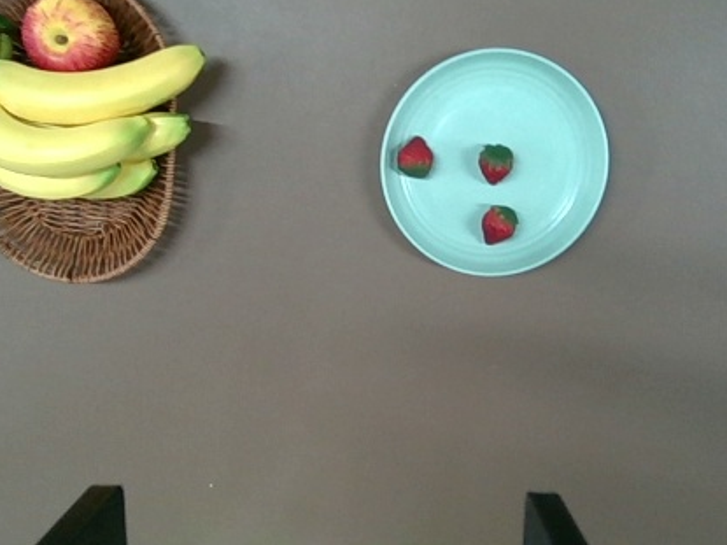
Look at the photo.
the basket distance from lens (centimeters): 65.8
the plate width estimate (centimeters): 20.0
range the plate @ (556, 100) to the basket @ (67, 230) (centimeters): 47.5
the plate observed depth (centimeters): 59.4
